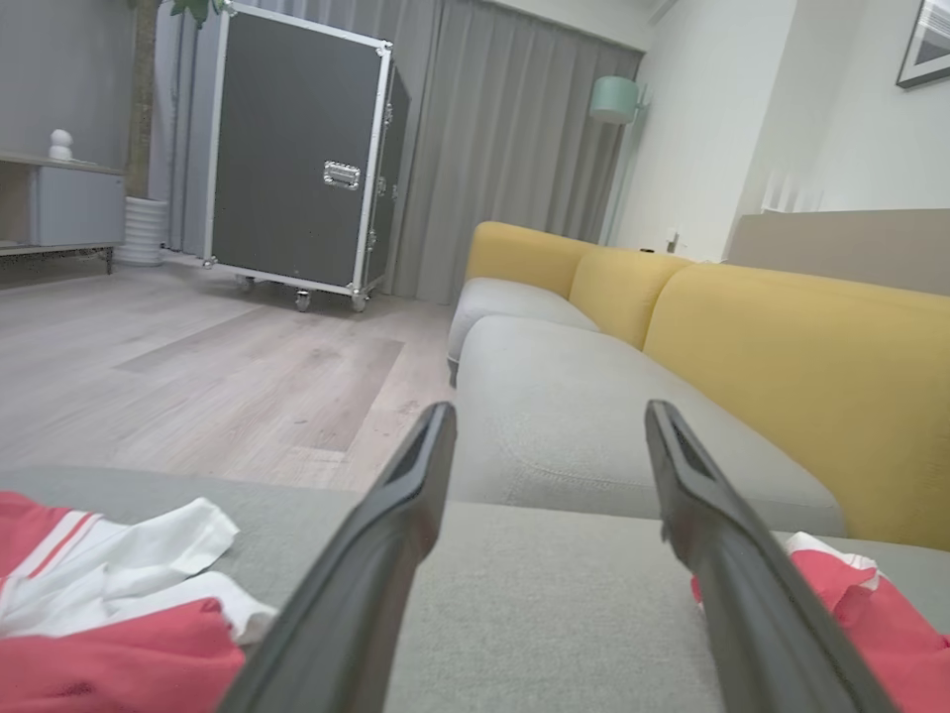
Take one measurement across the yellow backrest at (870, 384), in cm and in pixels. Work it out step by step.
Real span ≈ 40.6 cm
Opposite edges: (843, 510), (892, 288)
Span in pixels = √((892 - 843)² + (510 - 288)²) = 227 px
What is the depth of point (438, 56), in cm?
314.3
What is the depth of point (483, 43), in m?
3.167
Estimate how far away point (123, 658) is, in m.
0.164
